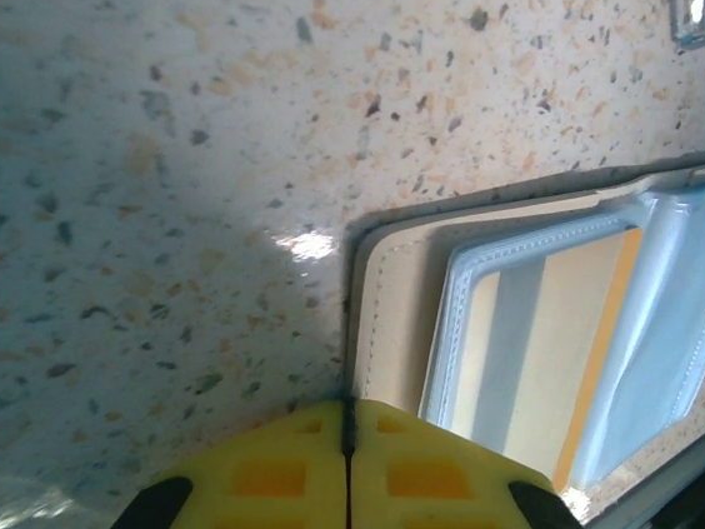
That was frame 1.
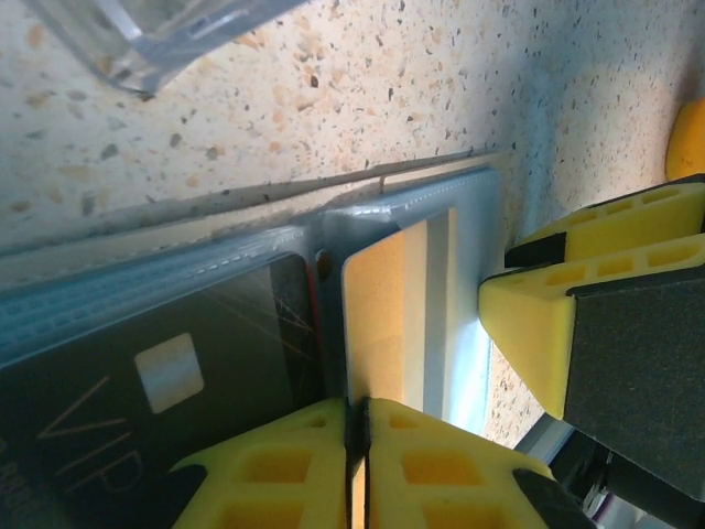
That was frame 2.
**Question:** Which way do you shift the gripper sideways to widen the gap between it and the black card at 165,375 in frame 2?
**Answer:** Right

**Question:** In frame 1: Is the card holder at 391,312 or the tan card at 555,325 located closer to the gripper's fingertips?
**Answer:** The card holder

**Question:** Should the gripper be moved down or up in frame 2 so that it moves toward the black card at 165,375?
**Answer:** Up

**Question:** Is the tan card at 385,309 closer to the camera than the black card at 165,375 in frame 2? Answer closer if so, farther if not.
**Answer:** Farther

